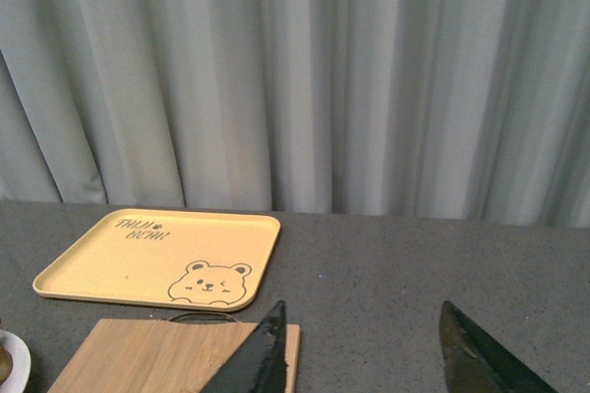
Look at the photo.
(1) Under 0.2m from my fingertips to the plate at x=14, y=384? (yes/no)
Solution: no
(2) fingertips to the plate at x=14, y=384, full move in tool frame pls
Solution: left by 0.308m, down by 0.262m, forward by 0.178m
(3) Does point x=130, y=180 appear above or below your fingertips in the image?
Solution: above
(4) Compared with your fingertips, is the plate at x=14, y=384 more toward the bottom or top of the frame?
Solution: bottom
